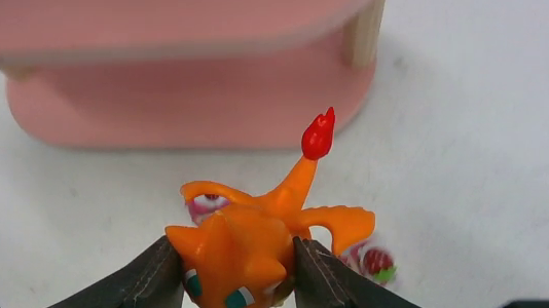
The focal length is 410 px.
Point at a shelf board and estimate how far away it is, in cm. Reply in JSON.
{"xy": [235, 103], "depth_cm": 38.8}
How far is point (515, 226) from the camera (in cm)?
33.7
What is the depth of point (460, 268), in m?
0.337
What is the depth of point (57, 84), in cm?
43.6
